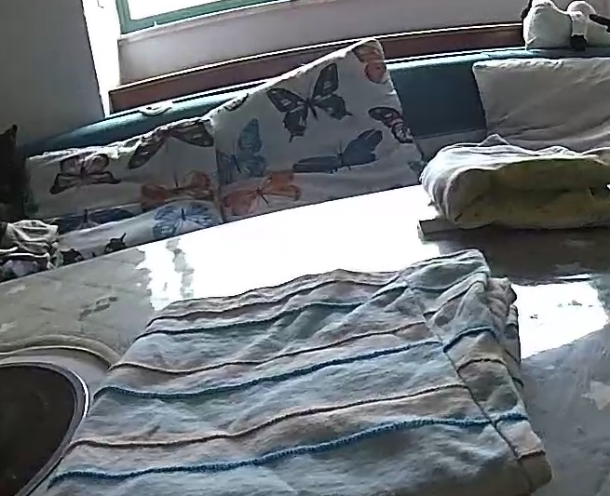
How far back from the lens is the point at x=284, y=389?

0.29 m

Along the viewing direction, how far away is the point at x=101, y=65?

2.24 m

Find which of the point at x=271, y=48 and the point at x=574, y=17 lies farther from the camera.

the point at x=271, y=48

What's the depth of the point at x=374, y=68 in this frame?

2.00 m

